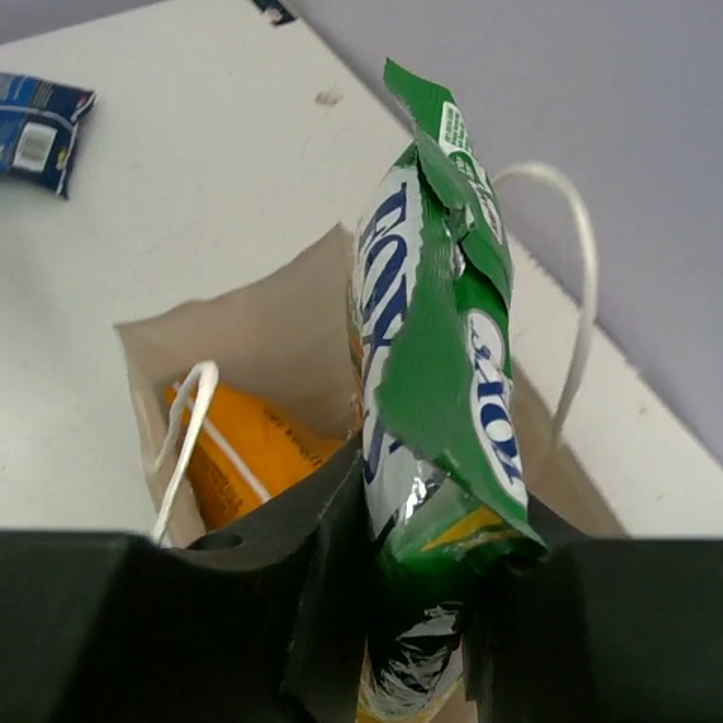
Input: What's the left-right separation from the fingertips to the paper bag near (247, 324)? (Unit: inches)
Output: My estimate is 3.3 in left.
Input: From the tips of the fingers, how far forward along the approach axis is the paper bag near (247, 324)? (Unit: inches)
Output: Close to 4.1 in.
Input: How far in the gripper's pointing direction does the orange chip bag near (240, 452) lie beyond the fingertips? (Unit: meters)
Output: Close to 0.085 m.
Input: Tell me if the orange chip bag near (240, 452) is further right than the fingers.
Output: No
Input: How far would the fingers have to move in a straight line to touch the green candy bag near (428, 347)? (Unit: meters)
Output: 0.065 m, roughly.
